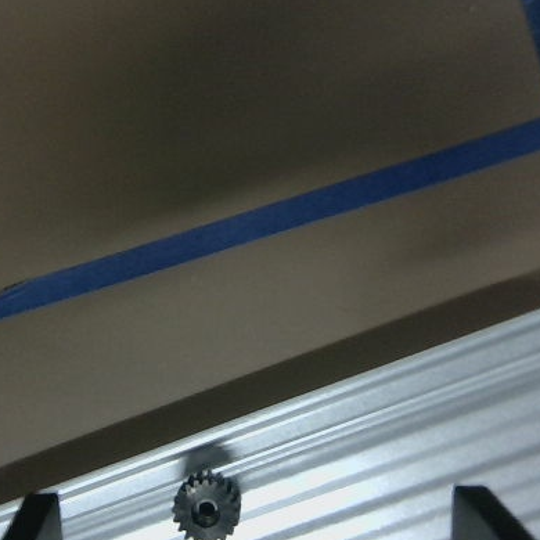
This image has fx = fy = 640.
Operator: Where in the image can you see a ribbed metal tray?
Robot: [535, 356]
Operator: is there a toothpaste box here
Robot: No.
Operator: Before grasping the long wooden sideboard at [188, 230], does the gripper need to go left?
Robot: No long wooden sideboard in this image.
